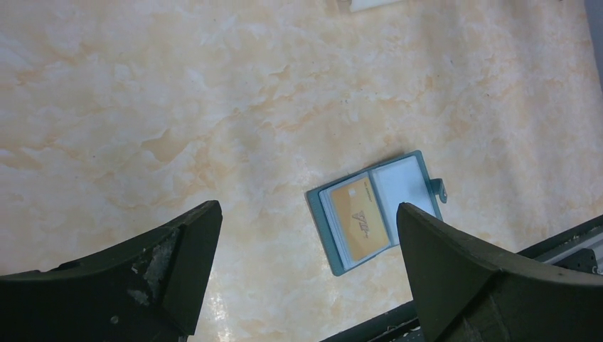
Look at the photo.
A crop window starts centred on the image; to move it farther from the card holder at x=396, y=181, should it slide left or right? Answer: left
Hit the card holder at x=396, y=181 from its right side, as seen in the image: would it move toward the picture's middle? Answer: yes
